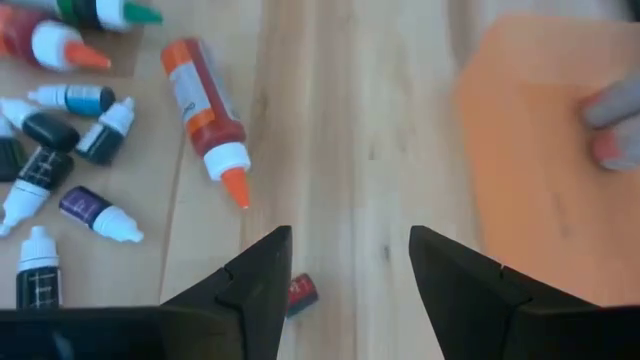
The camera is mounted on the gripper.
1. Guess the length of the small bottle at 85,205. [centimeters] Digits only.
5.0
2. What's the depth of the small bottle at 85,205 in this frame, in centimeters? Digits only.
18.9
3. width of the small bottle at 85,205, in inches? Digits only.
0.7
